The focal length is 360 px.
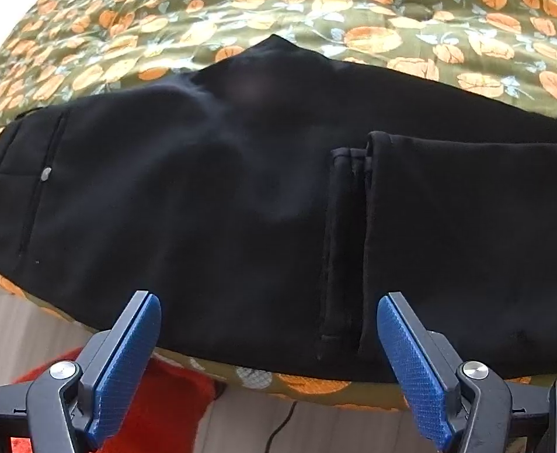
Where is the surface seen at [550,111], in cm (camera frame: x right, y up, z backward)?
(23.1, 9.2, -22.9)

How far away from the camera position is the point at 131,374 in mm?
87

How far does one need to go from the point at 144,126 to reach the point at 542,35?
0.432m

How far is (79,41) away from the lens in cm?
44.1

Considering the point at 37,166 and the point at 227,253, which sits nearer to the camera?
the point at 227,253

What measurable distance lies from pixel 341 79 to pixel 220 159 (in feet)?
0.366

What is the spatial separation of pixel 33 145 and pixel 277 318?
0.259m

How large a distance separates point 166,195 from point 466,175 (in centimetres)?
19.3

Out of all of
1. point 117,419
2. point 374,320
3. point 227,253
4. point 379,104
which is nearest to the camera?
point 117,419

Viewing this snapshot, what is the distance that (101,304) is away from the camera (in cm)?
21.7

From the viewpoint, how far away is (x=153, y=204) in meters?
0.231

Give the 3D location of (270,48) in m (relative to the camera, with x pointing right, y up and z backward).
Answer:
(-0.006, 0.146, -0.271)

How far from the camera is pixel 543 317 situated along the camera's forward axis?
0.540 feet

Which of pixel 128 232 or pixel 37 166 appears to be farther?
pixel 37 166

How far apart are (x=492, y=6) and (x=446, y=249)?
0.341 m

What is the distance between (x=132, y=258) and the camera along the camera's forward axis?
221mm

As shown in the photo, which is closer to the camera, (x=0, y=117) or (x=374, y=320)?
(x=374, y=320)

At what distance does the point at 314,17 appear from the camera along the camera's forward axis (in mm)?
335

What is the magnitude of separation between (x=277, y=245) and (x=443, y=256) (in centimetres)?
9.9

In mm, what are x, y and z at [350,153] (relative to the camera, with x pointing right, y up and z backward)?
(47, 46, -225)

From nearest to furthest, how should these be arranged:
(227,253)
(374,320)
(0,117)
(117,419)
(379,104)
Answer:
(117,419) → (374,320) → (227,253) → (379,104) → (0,117)

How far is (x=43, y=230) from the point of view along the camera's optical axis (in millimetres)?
235

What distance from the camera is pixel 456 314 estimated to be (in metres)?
0.183
